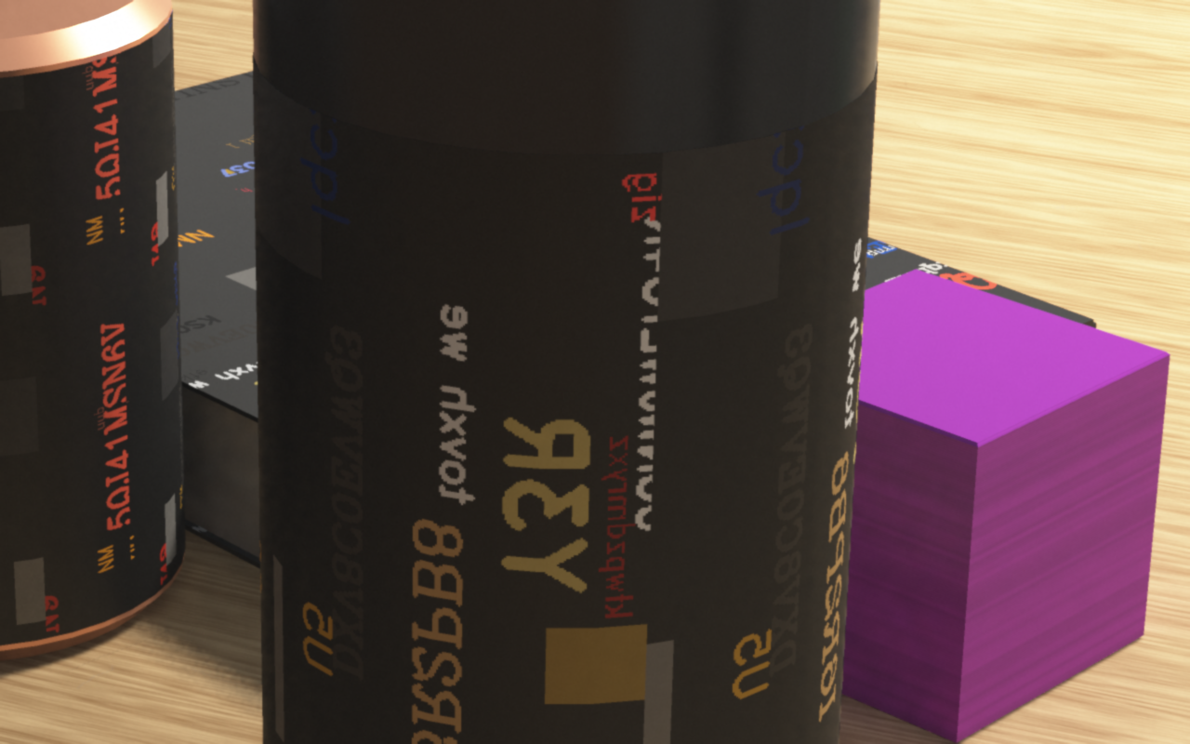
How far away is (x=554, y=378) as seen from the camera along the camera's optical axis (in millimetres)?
409

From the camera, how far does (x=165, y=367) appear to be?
60.5 centimetres

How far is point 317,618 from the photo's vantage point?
0.44 meters

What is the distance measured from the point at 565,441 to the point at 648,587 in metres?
0.02

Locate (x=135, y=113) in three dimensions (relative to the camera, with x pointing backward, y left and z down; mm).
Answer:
(-580, 75, -42)

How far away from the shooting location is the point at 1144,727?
1.939 ft

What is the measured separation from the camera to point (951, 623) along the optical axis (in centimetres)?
57.7

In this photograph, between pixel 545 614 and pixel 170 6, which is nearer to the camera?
pixel 545 614

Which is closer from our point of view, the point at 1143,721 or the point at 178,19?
the point at 1143,721

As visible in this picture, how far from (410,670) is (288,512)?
0.03m

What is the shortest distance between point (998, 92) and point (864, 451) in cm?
33.3

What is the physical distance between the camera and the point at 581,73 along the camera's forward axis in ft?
1.29

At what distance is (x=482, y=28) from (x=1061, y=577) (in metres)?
0.23

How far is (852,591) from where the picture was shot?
0.59 meters

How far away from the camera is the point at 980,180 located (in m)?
0.84

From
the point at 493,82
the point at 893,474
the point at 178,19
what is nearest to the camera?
the point at 493,82

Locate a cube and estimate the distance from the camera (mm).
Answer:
(994, 502), 571 mm

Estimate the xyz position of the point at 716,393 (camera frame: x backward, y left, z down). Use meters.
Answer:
(-0.415, -0.014, 0.003)
